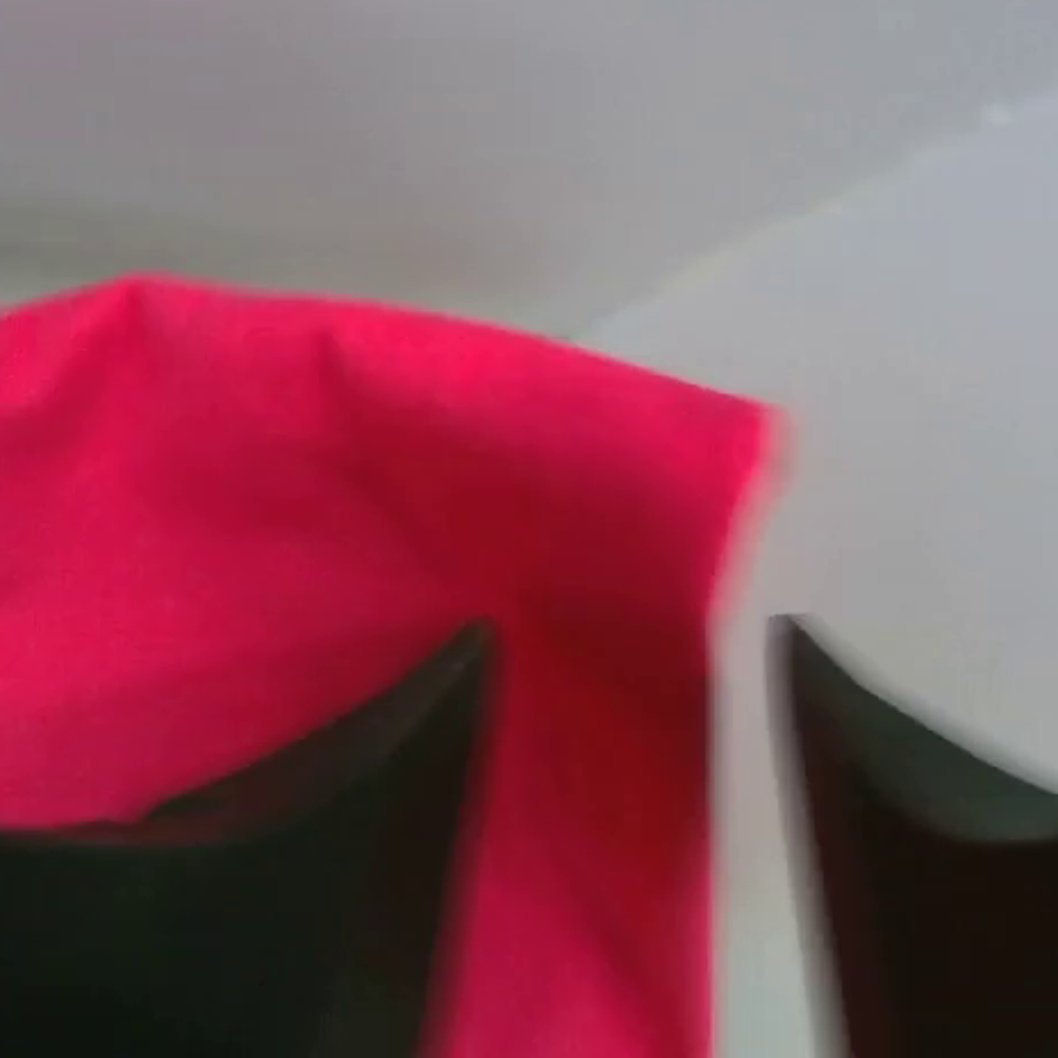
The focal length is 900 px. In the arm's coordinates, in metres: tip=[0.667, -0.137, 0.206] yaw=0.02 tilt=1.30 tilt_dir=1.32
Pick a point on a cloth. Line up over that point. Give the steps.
Cloth: at (217, 506)
Where the gripper would land: (588, 643)
Offset right in the picture ≈ -0.050 m
Offset up in the picture ≈ 0.026 m
Picture right, in the arm's axes = (cos(yaw), sin(yaw)) = (cos(0.02), sin(0.02)) = (1.000, 0.020)
Picture up, in the arm's axes = (-sin(yaw), cos(yaw)) = (-0.020, 1.000)
Move = offset right · picture right + offset up · picture up = -0.050 · (1.000, 0.020) + 0.026 · (-0.020, 1.000) = (-0.051, 0.025) m
New position = tip + move = (0.667, -0.137) + (-0.051, 0.025) = (0.616, -0.112) m
Length of the move = √((-0.051)² + 0.025²) = 0.057 m
Lined up before moving (within 0.02 m)? 0.057 ≥ 0.02, so no
